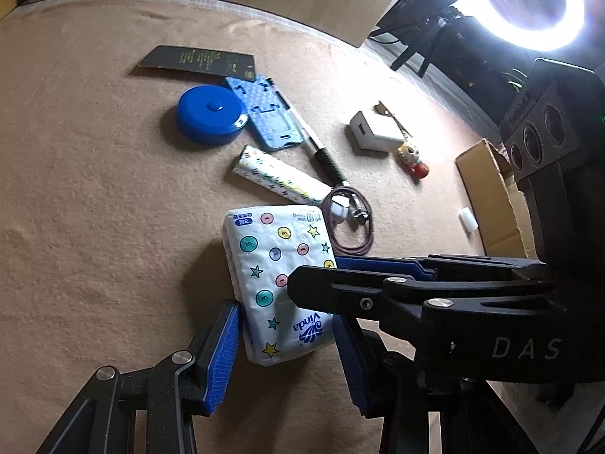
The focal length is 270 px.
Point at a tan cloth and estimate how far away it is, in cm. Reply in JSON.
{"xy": [81, 217], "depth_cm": 11.2}
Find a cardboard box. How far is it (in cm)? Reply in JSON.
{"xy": [499, 207], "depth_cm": 27.8}
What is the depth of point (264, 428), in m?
0.12
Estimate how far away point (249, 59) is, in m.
0.20
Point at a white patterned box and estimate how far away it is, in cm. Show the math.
Pixel: (266, 243)
Endpoints: (269, 206), (301, 355)
Span in pixels = sqrt((301 - 269)**2 + (355 - 206)**2) = 152 px
Real span ~ 7.2 cm
Distance from the camera = focal length * real span / span in pixels = 270 * 7.2 / 152 = 12.8 cm
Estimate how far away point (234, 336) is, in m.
0.10
